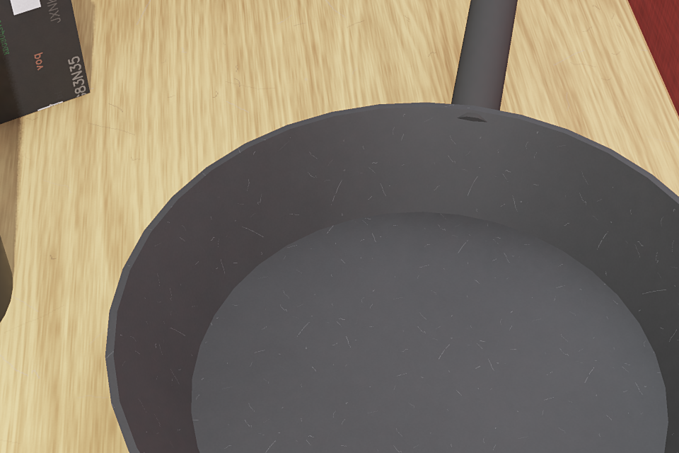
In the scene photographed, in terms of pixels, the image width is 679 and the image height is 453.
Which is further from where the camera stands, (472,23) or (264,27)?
(264,27)

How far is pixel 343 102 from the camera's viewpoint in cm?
59.1

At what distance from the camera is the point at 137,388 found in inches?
17.06

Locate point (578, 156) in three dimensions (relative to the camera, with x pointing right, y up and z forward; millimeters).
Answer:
(101, 30, 508)

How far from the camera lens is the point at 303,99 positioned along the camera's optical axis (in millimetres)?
593

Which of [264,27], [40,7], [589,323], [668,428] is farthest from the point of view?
[264,27]

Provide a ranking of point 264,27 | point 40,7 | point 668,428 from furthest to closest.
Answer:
point 264,27
point 40,7
point 668,428

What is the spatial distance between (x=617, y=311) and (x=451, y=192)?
90 mm

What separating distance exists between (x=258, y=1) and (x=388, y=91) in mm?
101

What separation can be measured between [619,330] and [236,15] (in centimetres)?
27.4

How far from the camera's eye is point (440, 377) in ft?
1.552

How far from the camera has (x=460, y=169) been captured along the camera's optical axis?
528 millimetres

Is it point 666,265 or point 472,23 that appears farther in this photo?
point 472,23

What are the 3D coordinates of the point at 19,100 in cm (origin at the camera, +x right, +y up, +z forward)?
(-15.4, 6.0, 57.7)

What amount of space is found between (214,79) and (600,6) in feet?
0.695

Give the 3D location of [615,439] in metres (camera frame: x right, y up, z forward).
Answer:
(0.105, -0.080, 0.453)

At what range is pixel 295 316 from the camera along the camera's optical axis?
1.622 feet

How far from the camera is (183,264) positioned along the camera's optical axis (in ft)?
1.586

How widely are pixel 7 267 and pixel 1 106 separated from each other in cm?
10.5

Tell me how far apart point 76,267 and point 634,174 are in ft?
0.787

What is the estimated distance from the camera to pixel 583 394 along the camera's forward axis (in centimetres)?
46.7

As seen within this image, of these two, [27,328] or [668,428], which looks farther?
[27,328]

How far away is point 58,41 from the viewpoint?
56.6cm
